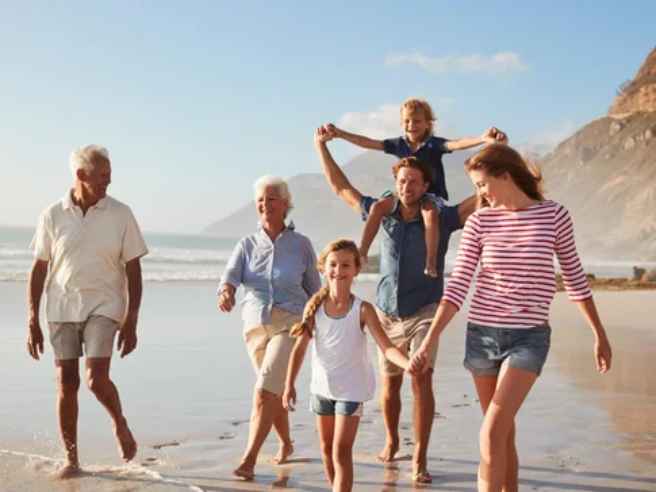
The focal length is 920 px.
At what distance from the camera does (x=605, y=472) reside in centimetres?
577

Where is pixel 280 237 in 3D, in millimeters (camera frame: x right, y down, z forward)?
(-310, -58, 6047)

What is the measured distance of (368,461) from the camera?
599 cm

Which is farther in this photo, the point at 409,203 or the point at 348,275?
the point at 409,203

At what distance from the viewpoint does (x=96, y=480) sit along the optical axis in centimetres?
527

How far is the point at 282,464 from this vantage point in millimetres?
5945

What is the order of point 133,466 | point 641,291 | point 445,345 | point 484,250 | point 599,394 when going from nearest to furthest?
point 484,250 < point 133,466 < point 599,394 < point 445,345 < point 641,291

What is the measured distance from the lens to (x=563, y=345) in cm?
1231

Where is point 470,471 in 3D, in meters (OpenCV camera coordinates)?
(0.89, 1.41, 5.82)

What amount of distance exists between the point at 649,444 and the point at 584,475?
1.10m

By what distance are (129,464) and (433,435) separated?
7.54ft

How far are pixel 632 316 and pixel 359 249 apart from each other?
12374 mm

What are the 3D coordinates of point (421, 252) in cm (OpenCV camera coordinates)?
(60, 4, 592)

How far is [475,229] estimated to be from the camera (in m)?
4.52

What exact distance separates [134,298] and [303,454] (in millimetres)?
1588

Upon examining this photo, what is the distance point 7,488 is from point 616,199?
7535cm

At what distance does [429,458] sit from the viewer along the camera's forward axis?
6.16 metres

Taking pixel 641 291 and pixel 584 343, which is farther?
pixel 641 291

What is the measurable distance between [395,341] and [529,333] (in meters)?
1.69

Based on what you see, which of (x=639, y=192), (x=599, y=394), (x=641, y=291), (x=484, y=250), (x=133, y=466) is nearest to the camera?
(x=484, y=250)

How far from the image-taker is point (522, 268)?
436 centimetres

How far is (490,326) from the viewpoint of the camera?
4411 millimetres

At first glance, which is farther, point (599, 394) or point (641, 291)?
point (641, 291)
